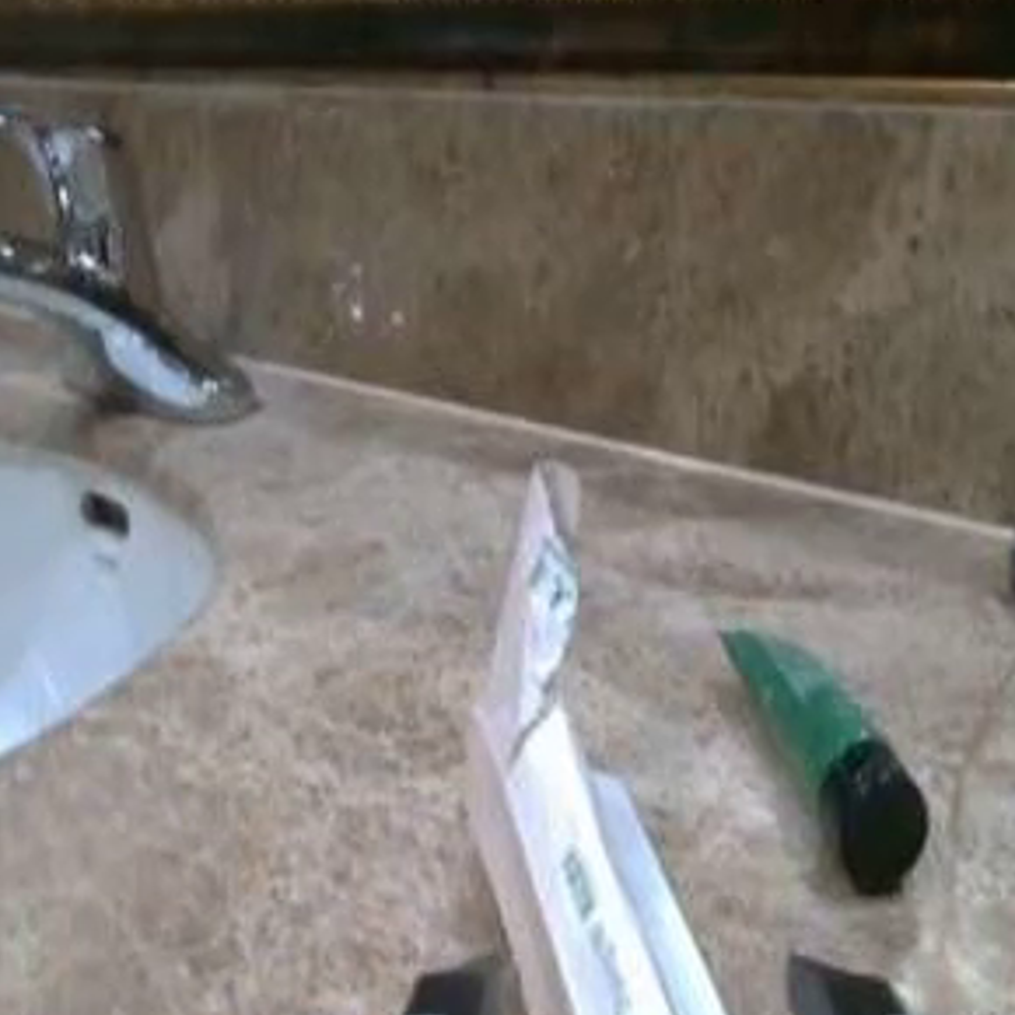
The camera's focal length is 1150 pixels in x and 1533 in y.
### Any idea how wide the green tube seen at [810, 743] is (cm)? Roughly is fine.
Around 2 centimeters, I'd say.

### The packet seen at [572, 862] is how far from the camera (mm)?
227 millimeters from the camera.

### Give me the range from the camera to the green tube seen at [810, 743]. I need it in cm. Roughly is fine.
Maybe 30 centimeters.

